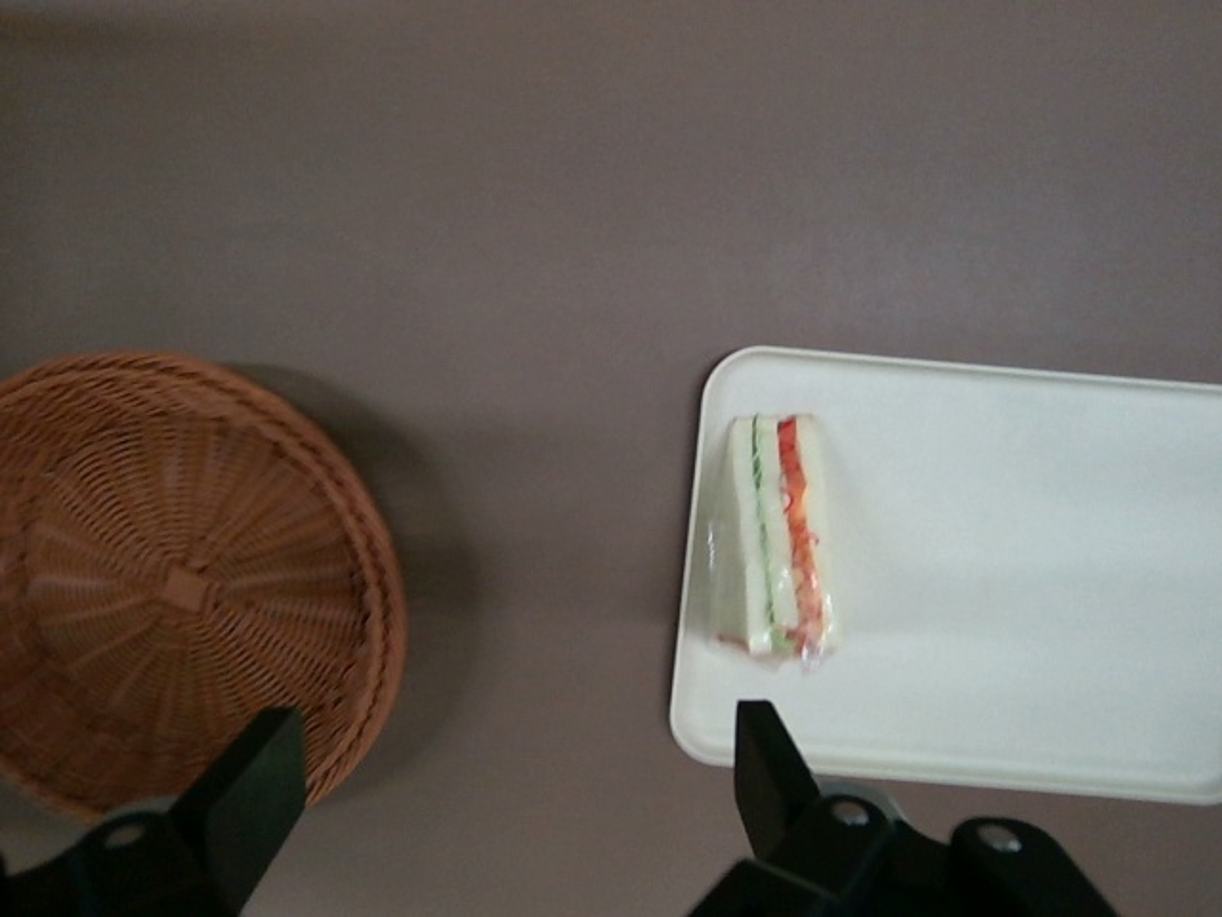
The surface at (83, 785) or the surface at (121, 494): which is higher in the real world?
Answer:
the surface at (83, 785)
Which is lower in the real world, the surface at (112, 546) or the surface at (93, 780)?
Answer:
the surface at (112, 546)
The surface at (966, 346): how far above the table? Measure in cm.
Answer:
approx. 0.0 cm
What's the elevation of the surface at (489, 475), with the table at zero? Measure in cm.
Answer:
approx. 0.0 cm
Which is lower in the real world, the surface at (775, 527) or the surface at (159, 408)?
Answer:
the surface at (159, 408)
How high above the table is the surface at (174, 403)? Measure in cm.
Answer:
approx. 2.6 cm
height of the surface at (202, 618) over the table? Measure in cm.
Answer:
approx. 2.0 cm
